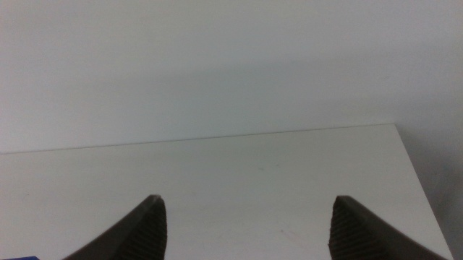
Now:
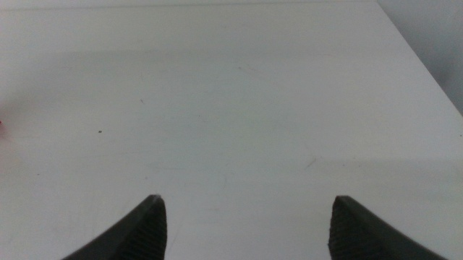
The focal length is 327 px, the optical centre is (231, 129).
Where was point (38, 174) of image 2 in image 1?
out of view
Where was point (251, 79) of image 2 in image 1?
[292, 249]
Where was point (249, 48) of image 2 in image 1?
[285, 202]
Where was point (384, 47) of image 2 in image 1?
[403, 197]
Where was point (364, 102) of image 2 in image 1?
out of view
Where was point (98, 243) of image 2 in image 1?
on the gripper
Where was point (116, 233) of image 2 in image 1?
on the gripper
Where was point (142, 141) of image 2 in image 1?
out of view
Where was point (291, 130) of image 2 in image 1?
out of view
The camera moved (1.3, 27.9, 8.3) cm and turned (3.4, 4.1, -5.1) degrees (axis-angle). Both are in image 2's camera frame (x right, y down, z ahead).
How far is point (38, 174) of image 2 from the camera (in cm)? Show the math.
Match in image 1: out of view, so can't triangulate
Estimated depth ≈ 29.1 cm
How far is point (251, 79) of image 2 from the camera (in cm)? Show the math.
Match in image 1: (292, 249)
Lens distortion: small
Without the rotation = (292, 249) rotated by (-3.4, -4.1, 5.1) degrees = (257, 274)
Shift in y = 274 − 79 = 195 px
Pixels from centre = 274 − 129 = 145 px
Depth = (focal length × move down − pixels from centre × move ahead) / shift = (327 × 27.9 − 145 × 8.3) / 195 = (9123.3 − 1203.5) / 195 = 7919.8 / 195 = 40.6 cm
